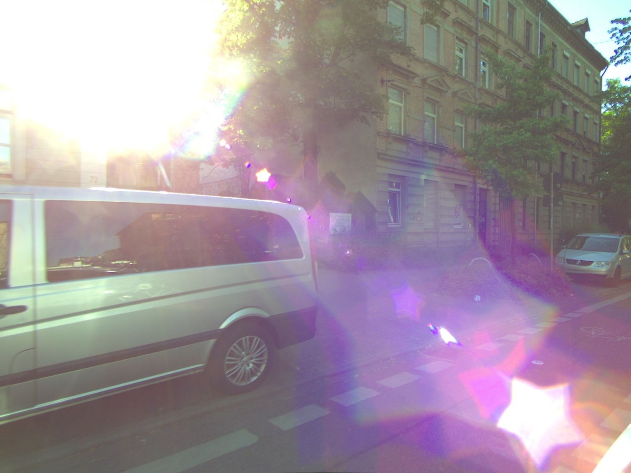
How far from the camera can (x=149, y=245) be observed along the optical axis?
3.24 metres

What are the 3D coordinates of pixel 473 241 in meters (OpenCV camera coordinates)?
(6.90, 0.18, 16.85)

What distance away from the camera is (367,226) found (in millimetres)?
14578

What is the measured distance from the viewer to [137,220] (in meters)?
3.20

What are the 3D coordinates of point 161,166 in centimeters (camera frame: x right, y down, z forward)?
(-1195, -525, 3089)

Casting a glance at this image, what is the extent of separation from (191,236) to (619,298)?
33.9 ft

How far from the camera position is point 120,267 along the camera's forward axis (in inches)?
125

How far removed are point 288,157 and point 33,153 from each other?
1200cm

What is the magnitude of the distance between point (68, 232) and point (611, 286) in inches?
543

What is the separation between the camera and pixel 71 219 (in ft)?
9.95

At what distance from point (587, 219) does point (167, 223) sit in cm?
3525

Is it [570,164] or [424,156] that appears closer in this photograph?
[424,156]

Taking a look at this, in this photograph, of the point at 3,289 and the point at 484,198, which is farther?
the point at 484,198

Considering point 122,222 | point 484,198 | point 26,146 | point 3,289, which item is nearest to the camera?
point 3,289

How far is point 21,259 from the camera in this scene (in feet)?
8.96

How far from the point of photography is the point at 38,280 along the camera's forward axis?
2.79m

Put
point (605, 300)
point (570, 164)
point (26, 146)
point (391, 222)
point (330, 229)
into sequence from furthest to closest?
1. point (570, 164)
2. point (391, 222)
3. point (330, 229)
4. point (605, 300)
5. point (26, 146)

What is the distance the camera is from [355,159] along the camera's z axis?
619 inches

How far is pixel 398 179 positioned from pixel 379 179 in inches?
57.5

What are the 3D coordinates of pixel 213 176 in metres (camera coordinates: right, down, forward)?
(-6.69, -3.77, 25.89)

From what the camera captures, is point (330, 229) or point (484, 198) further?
point (484, 198)

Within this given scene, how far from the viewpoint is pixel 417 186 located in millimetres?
16397

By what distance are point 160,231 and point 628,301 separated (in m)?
10.2
